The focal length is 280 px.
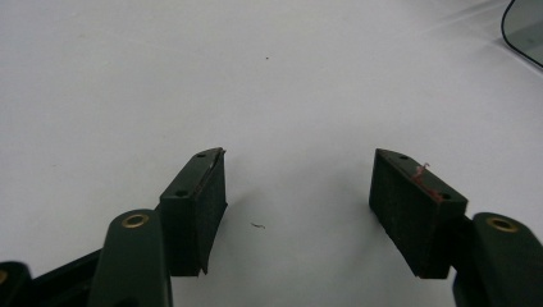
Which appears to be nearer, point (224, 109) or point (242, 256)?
point (242, 256)

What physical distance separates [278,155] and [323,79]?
0.051 metres

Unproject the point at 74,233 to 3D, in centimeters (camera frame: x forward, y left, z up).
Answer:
(10.8, 7.7, -3.1)

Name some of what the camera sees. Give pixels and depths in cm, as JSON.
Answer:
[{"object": "box", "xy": [525, 24], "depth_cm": 15.6}]

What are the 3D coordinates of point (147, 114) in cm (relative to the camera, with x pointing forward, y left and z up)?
(13.8, 6.2, 2.0)

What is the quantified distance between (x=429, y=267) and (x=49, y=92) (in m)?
0.190

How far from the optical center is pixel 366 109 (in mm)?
133

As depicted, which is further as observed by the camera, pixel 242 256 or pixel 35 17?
pixel 35 17

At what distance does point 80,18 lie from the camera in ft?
0.608

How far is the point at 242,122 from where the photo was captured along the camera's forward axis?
133 mm

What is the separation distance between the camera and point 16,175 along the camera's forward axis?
123 mm

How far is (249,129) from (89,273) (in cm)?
8.4

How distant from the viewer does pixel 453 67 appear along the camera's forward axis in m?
0.144

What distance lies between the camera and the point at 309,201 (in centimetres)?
11.0

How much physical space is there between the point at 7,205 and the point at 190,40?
121mm

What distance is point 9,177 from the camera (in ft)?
0.403

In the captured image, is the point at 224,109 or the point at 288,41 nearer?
the point at 224,109

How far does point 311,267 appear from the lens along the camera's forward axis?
0.097m
